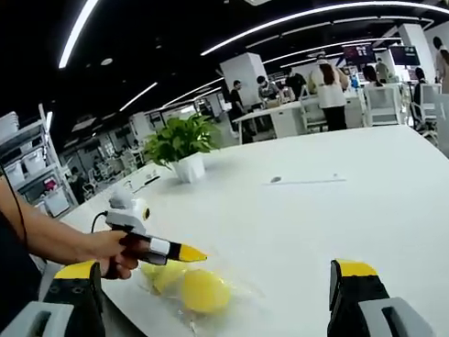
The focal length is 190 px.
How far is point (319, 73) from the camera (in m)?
2.043
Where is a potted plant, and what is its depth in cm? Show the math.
Position in the image: (182, 151)
Endpoints: (171, 164), (202, 117)
Span in pixels = sqrt((202 - 171)^2 + (164 - 117)^2) = 56 px
True span: about 27.4 cm
Distance = focal length * true span / span in pixels = 190 * 27.4 / 56 = 93.0 cm
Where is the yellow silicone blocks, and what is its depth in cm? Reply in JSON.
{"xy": [196, 290], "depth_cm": 28.1}
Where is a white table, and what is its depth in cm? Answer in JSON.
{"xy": [361, 211], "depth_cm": 34.4}
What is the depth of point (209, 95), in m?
5.857
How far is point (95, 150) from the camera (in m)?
5.065
